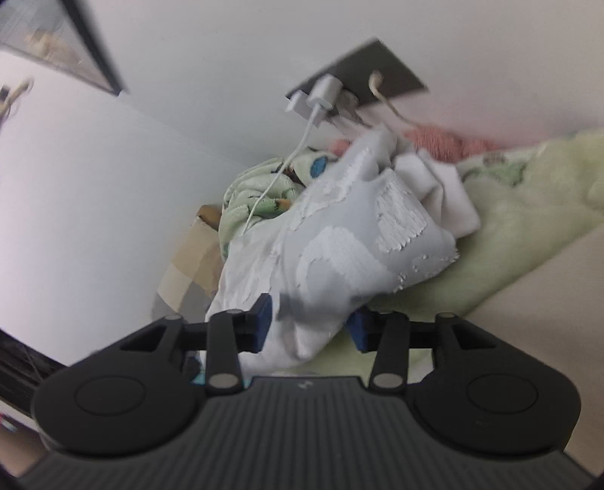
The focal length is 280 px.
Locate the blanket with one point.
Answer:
(510, 211)

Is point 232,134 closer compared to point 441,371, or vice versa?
point 441,371

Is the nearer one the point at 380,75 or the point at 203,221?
the point at 380,75

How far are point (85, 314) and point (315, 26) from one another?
5.363 feet

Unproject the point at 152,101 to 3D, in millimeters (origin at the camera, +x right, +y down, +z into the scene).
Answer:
(-565, -484, 841)

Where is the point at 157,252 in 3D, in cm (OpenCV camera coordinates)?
(-73.6, 10.0, 125.3)

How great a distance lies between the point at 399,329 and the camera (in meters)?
0.082

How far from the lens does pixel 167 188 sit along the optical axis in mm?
1232

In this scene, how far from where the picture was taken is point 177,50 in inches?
17.07

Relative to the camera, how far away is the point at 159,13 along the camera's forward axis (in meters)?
0.315

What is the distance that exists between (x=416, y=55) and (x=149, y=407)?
32.6 cm

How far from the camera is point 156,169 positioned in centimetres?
119.6

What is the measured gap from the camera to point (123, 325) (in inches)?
48.15

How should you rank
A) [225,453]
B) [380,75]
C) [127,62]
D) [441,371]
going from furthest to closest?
[127,62], [380,75], [441,371], [225,453]

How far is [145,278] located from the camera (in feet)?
4.078

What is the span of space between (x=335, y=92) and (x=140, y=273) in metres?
1.308

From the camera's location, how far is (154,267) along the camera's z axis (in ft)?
4.117

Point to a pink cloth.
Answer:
[438, 140]

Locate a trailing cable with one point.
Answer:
[304, 138]

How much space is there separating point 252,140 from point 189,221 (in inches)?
26.06
